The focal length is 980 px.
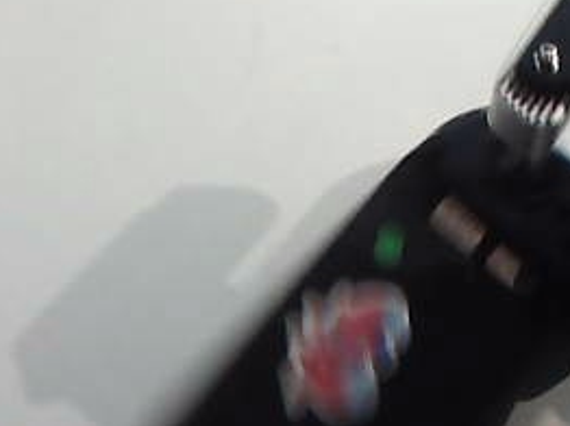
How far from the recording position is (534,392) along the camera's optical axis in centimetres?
36.6

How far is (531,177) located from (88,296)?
163 millimetres

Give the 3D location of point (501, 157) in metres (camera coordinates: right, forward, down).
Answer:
(0.080, 0.360, -0.020)

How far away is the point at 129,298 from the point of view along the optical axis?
0.353m

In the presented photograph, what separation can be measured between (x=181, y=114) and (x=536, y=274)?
0.480 ft

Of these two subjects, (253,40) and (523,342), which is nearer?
(523,342)

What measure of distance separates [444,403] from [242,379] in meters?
0.068

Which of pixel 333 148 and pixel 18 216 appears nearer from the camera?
pixel 18 216

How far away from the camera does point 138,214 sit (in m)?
0.363

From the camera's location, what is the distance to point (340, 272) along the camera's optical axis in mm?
344

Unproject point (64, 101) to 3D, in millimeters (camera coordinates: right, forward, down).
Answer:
(-80, 372, -42)

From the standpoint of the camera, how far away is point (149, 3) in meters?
0.393

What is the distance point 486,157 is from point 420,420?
0.323 feet

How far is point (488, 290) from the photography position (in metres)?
0.351

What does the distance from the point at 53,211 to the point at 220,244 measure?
0.059m

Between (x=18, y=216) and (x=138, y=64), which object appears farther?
(x=138, y=64)

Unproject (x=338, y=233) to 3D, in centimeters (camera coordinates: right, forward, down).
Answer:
(1.9, 35.0, 0.7)

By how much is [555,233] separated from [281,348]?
10.8cm

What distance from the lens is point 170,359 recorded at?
13.74 inches

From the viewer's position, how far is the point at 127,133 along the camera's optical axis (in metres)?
0.373

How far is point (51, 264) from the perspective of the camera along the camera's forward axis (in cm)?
35.1
